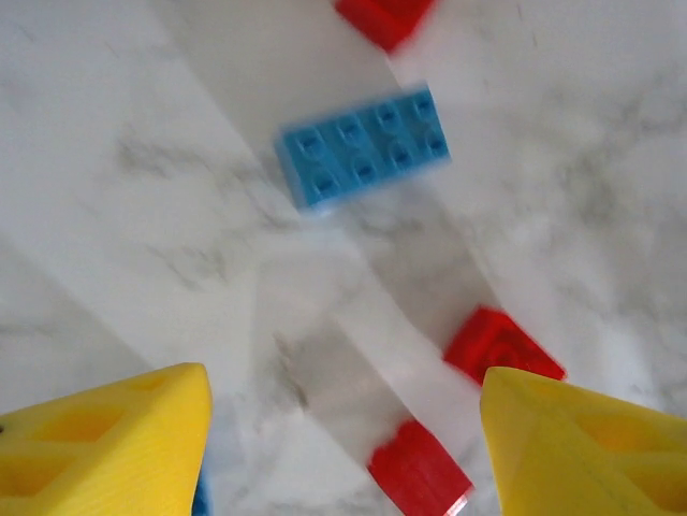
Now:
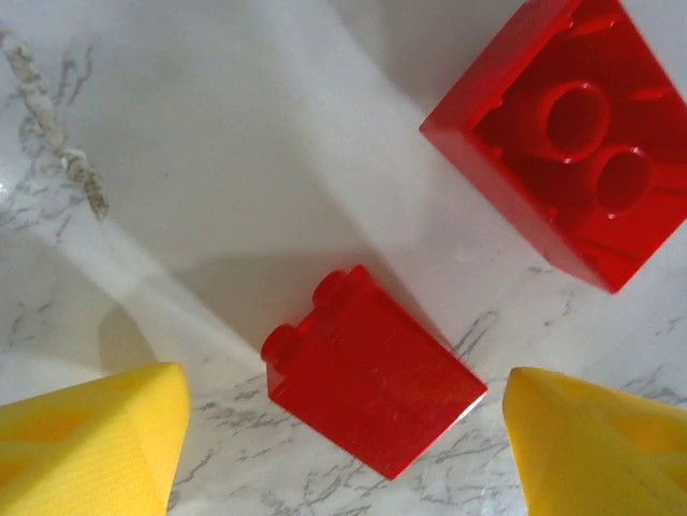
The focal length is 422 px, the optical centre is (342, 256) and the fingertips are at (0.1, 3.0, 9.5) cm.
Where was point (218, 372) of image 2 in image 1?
[344, 481]
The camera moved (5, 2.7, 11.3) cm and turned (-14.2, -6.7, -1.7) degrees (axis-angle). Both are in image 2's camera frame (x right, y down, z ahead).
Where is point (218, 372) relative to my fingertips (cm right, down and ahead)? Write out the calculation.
Same point in image 1: (344, 481)
Lens distortion: small
Without the rotation = (344, 481) rotated by (14.2, 6.7, 1.7) degrees = (387, 362)
Parallax in x = 387 - 218 = 169 px
Pixels from centre = 387 - 342 = 45 px
Depth = (focal length * move right - pixels from centre * move ahead) / parallax = (422 * 5 - 45 * 11.3) / 169 = (2110 - 508.5) / 169 = 1601.5 / 169 = 9.5 cm
Right of the camera = (x - centre x) * depth / focal length = (218 - 342) * 9.5 / 422 = -2.8 cm
Down from the camera = (y - centre y) * depth / focal length = (372 - 256) * 9.5 / 422 = 2.6 cm
From the fingertips = (right, down, depth) - fingertips = (-2.8, 2.6, 9.5) - (0.1, 3.0, 9.5) = (-2.9, -0.4, 0.0) cm
Between the fingers? maybe
